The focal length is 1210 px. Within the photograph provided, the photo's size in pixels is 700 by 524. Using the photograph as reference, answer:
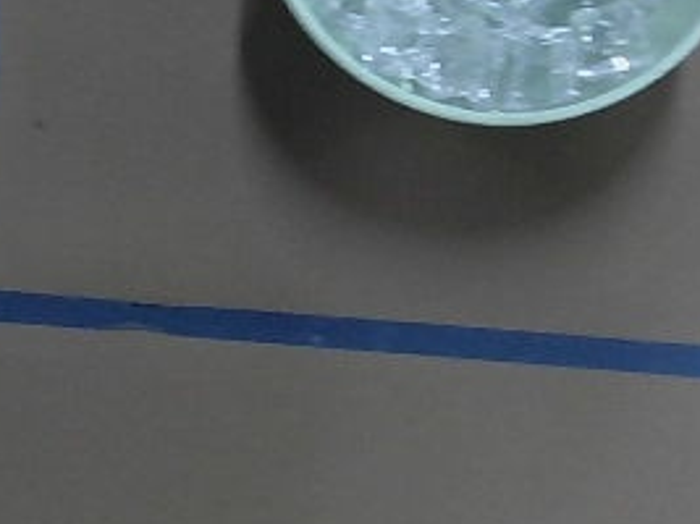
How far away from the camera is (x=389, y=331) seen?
0.372 m

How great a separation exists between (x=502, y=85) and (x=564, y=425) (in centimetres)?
10.7

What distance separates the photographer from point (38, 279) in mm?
374

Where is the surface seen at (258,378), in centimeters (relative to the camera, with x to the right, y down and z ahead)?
(-2.8, 3.6, 37.1)

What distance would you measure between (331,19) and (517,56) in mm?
53

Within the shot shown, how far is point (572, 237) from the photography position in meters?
0.373

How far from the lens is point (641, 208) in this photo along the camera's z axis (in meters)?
0.373

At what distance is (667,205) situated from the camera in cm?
37.3

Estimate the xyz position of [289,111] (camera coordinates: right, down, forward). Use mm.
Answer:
(-19, -47, 376)

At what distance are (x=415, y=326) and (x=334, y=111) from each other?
71 millimetres

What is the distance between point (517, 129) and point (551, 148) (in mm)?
12

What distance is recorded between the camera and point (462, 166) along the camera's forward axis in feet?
1.228

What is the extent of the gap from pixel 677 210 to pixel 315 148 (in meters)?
0.113

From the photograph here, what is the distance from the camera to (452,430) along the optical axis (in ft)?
1.214

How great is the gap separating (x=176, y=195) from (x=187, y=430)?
0.072 meters

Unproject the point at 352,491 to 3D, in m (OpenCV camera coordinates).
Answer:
(0.001, 0.069, 0.369)

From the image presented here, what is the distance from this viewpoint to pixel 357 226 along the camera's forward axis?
373mm

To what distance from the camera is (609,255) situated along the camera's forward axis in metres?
0.373
